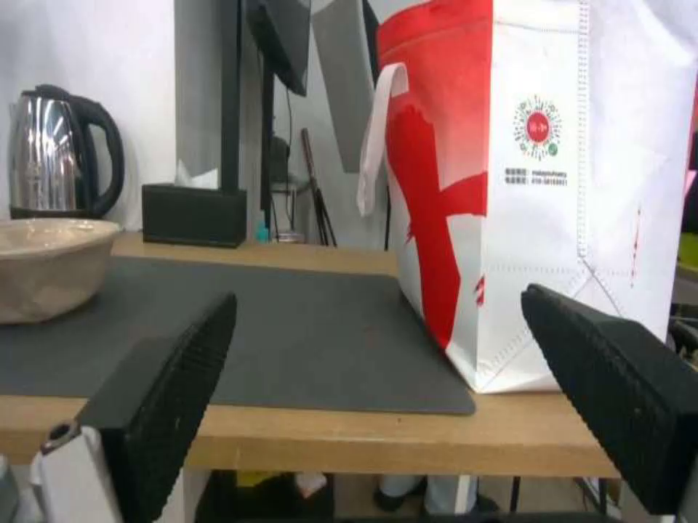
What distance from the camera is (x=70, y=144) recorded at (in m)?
0.727

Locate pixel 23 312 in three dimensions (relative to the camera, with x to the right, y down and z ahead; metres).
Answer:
(-0.334, 0.036, 0.351)

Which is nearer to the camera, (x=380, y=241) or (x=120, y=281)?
(x=120, y=281)

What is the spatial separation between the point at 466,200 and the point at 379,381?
0.491ft

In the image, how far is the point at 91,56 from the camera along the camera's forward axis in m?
0.804

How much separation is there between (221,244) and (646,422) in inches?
31.69

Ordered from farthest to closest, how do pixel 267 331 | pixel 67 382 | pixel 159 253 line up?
pixel 159 253, pixel 267 331, pixel 67 382

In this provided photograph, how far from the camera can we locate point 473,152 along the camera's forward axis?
318mm

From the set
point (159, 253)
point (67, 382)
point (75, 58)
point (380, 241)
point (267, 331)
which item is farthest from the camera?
point (380, 241)

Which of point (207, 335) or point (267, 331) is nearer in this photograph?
point (207, 335)

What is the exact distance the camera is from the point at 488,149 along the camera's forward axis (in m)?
0.313

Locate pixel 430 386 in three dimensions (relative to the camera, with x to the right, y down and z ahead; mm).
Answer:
(73, 85, 329)

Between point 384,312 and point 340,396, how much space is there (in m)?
0.209

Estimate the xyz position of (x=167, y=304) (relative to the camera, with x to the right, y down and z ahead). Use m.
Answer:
(-0.244, 0.039, 0.460)

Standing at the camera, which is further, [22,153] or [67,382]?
[22,153]

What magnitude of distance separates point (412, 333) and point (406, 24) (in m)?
0.261

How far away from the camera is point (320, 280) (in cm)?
62.2

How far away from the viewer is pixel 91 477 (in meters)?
0.064

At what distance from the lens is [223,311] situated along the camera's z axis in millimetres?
110

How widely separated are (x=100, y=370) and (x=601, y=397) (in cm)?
36.3

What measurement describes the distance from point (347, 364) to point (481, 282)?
14.3 centimetres

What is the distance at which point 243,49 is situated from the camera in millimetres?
1113

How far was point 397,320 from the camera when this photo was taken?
0.475 meters
